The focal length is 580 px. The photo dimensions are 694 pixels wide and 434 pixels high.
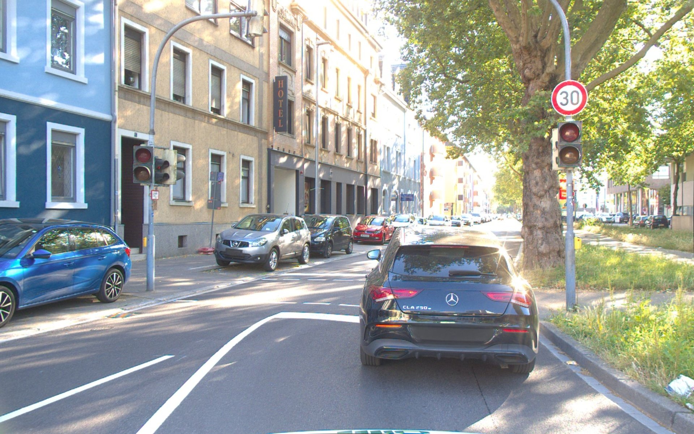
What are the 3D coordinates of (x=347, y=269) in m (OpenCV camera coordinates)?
(-0.14, 1.58, 17.28)

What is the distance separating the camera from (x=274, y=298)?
11519 mm

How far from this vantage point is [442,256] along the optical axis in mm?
5512

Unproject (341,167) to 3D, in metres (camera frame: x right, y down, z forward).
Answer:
(-0.73, -2.80, 37.62)

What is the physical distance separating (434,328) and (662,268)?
12.1m

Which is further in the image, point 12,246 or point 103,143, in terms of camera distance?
point 103,143

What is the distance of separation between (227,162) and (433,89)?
12.2 metres

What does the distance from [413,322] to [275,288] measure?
841cm

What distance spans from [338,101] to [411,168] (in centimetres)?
2490

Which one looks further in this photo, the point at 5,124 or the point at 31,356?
the point at 5,124

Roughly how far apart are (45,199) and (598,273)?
1381cm

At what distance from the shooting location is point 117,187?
1731cm

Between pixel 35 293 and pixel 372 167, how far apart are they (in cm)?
3682

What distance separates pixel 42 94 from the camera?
48.6ft

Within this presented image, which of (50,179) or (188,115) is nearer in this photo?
(50,179)

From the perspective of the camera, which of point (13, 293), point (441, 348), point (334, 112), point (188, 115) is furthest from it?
point (334, 112)

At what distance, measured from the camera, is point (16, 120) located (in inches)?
554

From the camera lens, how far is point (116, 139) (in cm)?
1732

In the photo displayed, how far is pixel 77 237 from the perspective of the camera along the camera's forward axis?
410 inches

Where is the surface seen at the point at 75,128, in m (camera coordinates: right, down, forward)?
(-7.56, -2.20, 15.93)

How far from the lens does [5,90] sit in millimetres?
13770

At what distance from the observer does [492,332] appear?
16.5 ft

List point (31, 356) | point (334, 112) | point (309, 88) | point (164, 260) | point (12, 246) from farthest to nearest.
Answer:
1. point (334, 112)
2. point (309, 88)
3. point (164, 260)
4. point (12, 246)
5. point (31, 356)
